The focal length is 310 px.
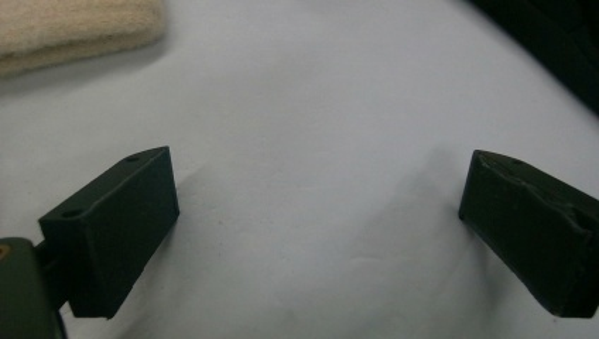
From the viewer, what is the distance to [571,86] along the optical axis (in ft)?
0.412

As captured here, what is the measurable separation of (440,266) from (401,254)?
0.039ft

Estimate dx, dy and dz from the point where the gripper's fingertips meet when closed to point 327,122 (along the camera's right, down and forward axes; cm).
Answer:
(0.0, -1.9, 0.2)

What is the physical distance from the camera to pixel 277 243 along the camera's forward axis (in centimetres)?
9.4

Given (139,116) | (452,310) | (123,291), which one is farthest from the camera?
(139,116)

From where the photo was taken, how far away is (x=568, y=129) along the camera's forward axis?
11.7 cm

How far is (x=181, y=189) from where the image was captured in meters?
0.101

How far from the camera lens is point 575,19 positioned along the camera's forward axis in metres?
0.117

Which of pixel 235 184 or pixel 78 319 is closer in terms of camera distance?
pixel 78 319

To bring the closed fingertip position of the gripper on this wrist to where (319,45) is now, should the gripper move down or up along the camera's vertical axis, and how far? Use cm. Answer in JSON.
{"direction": "up", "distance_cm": 5.4}

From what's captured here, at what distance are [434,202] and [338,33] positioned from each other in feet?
0.266

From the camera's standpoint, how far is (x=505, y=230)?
2.83 inches

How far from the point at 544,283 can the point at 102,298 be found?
89 millimetres

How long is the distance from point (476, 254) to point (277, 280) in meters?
0.062

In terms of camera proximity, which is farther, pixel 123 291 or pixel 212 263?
pixel 212 263

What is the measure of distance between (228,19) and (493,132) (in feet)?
0.385

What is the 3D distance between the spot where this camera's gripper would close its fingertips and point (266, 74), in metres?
0.047

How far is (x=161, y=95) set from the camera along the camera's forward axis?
0.115 meters

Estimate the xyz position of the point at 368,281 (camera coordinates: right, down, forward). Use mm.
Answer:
(20, 33, 91)

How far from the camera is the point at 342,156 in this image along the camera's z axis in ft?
0.353

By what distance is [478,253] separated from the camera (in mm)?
95

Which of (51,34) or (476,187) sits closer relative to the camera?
(476,187)

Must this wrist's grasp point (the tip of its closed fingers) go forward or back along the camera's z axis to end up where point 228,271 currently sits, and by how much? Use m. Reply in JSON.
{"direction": "back", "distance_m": 0.021}

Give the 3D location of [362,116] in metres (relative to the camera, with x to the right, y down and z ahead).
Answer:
(0.023, -0.020, 0.115)

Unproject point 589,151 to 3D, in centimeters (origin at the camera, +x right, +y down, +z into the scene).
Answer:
(10.8, -0.7, 11.3)

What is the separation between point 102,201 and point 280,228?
0.164 feet

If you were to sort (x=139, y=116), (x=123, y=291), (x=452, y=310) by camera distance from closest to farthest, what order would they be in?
1. (x=123, y=291)
2. (x=452, y=310)
3. (x=139, y=116)
